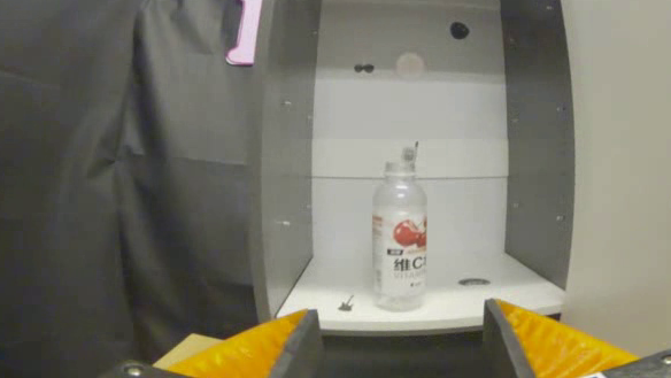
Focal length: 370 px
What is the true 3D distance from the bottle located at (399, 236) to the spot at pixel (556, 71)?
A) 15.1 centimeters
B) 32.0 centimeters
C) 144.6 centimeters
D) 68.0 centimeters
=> B) 32.0 centimeters
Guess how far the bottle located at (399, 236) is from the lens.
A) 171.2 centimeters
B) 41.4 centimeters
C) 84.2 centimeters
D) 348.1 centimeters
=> B) 41.4 centimeters
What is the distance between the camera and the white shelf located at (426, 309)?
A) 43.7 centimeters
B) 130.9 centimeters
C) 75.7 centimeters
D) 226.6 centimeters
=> A) 43.7 centimeters
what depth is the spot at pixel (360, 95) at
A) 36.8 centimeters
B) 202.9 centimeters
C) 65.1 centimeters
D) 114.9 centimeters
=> C) 65.1 centimeters
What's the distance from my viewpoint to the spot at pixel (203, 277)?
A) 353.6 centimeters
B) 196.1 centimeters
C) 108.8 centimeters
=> C) 108.8 centimeters
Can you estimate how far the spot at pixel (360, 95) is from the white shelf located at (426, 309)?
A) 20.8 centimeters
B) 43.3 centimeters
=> B) 43.3 centimeters
